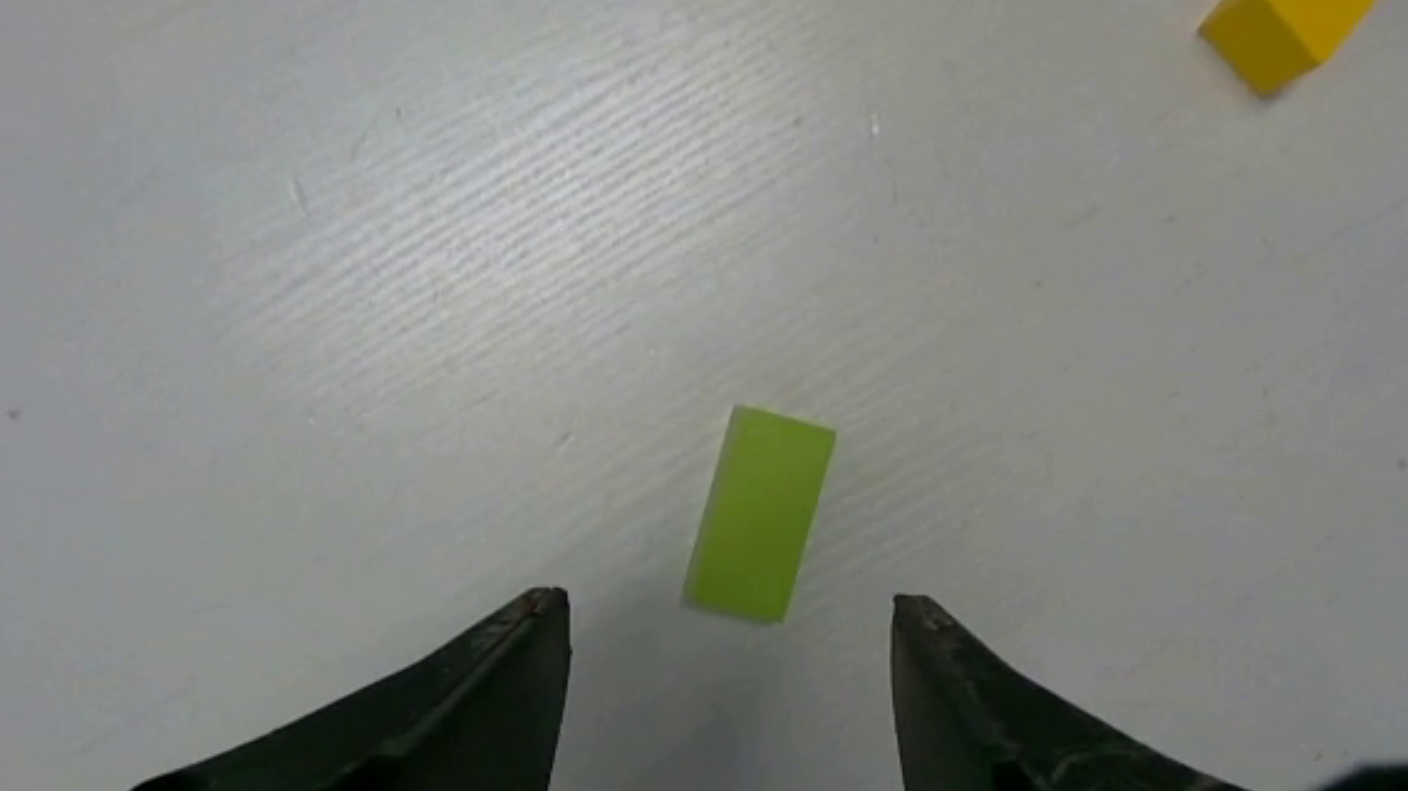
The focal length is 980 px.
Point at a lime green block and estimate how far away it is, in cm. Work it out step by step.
Position in the image: (774, 457)
Opposite edges: (732, 612), (786, 416)
Size in pixels = sqrt((786 - 732)**2 + (612 - 416)**2) = 203 px
Physical size ~ 5.0 cm
Depth = focal length * physical size / size in pixels = 980 * 5.0 / 203 = 24.1 cm
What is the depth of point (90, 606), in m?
0.227
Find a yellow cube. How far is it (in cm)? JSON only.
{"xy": [1300, 1], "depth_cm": 23.3}
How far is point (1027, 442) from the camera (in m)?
0.259
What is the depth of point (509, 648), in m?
0.117
